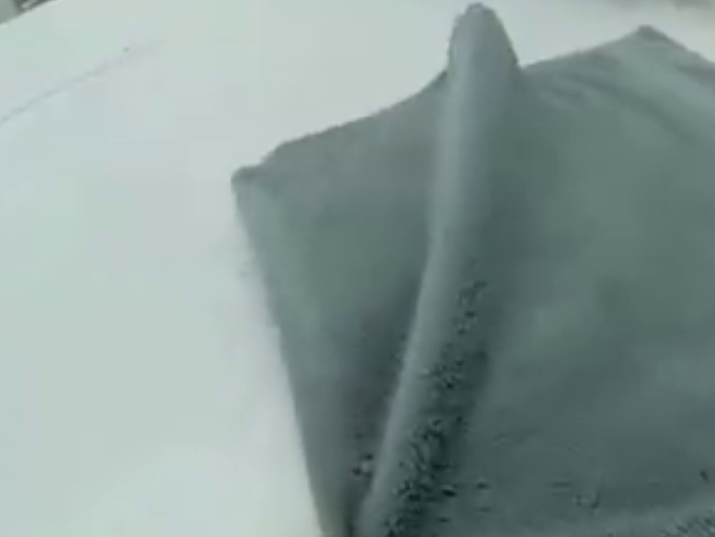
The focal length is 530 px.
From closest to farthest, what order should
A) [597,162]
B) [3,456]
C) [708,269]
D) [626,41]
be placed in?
1. [3,456]
2. [708,269]
3. [597,162]
4. [626,41]

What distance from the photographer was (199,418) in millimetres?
151

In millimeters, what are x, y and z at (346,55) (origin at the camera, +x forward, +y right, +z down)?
(335, -6, -144)

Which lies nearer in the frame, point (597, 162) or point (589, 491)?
point (589, 491)

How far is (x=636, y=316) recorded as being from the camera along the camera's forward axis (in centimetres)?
16.5

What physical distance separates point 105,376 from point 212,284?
5.2cm

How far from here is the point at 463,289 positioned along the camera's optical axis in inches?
6.93

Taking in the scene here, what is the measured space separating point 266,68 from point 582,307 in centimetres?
25.6

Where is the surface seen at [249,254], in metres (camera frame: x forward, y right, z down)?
(0.201, -0.041, -0.006)

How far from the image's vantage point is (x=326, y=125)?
0.266m

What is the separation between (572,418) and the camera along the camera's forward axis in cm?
13.9

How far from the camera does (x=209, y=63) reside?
352mm

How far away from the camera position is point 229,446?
14.4 centimetres

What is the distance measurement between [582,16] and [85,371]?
462mm

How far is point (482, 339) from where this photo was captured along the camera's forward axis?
16.3 centimetres

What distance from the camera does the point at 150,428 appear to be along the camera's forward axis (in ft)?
0.490

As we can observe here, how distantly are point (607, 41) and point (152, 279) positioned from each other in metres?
0.371

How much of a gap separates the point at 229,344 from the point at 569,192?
6.00 inches

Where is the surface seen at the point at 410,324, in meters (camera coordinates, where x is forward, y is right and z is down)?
(0.168, 0.017, 0.018)

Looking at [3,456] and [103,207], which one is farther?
[103,207]

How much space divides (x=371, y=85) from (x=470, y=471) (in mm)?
233

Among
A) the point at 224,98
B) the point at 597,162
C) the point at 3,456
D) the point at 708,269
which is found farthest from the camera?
the point at 224,98

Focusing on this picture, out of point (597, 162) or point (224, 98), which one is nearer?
point (597, 162)
